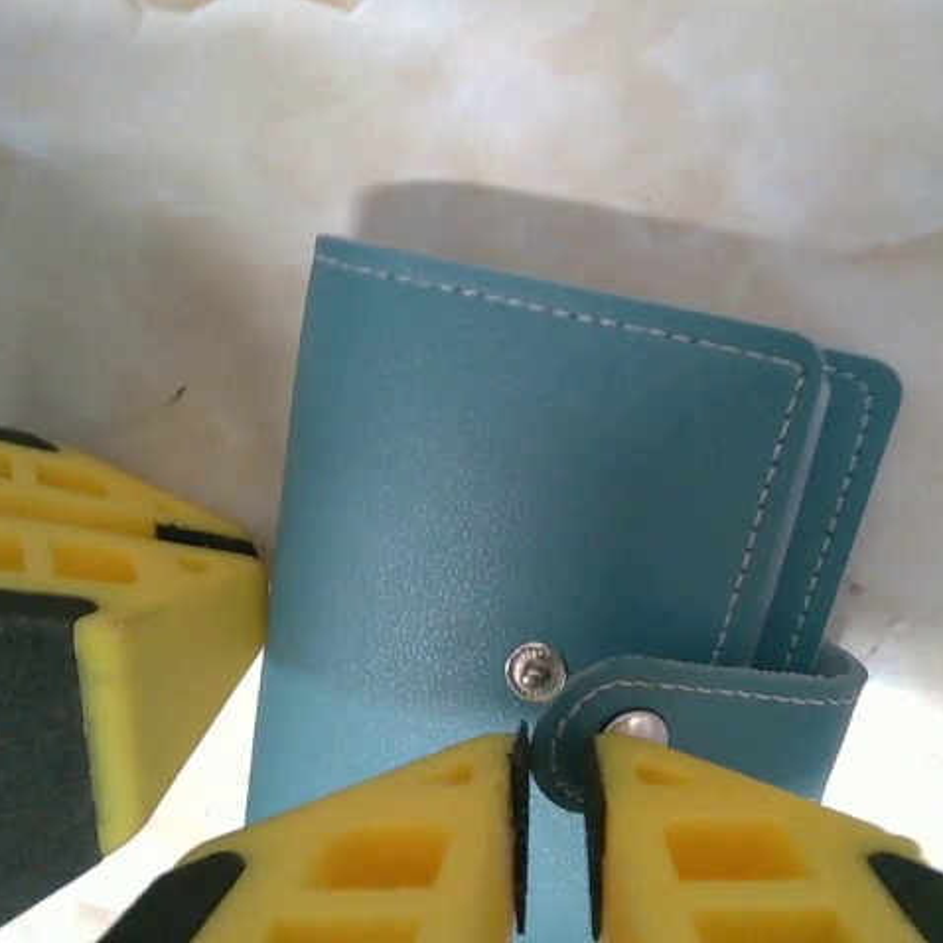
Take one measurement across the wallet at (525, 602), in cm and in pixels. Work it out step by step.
Physical size ≈ 8.2 cm
Edge pixels: (277, 567), (837, 647)
Size in the image = √((837 - 277)² + (647 - 567)²) = 566 px
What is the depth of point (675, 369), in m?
0.093
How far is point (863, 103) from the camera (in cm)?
9.9
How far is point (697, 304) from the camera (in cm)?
10.9
